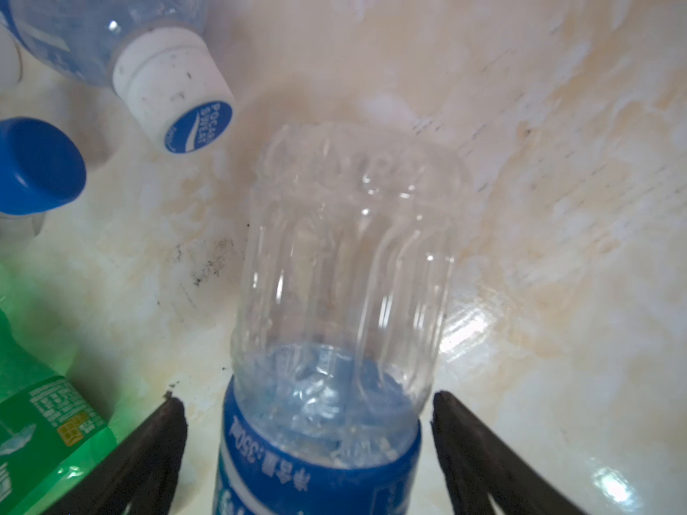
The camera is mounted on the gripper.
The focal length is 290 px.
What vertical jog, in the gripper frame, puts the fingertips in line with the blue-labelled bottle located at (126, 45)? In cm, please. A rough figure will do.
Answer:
Up 10cm
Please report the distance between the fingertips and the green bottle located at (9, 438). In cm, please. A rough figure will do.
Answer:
About 11cm
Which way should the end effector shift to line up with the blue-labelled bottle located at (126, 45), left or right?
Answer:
Left
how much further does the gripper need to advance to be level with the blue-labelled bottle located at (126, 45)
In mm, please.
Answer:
About 38mm
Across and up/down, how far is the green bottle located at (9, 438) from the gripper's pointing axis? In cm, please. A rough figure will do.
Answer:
Left 11cm, then down 2cm
